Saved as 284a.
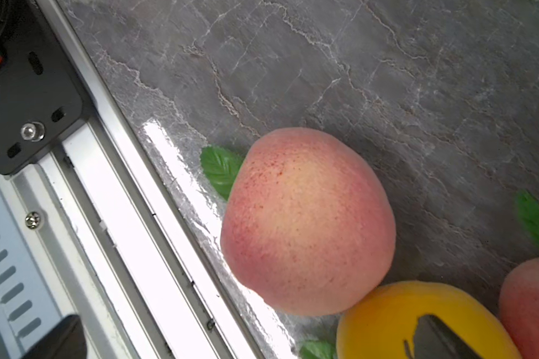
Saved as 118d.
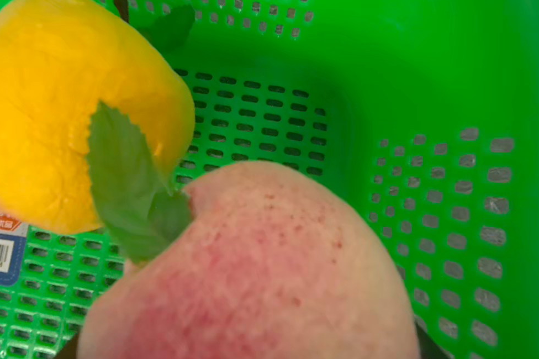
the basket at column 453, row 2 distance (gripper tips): 10.0 centimetres
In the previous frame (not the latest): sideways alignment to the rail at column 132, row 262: left by 6.8 centimetres
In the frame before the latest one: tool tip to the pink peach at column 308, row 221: 4.9 centimetres
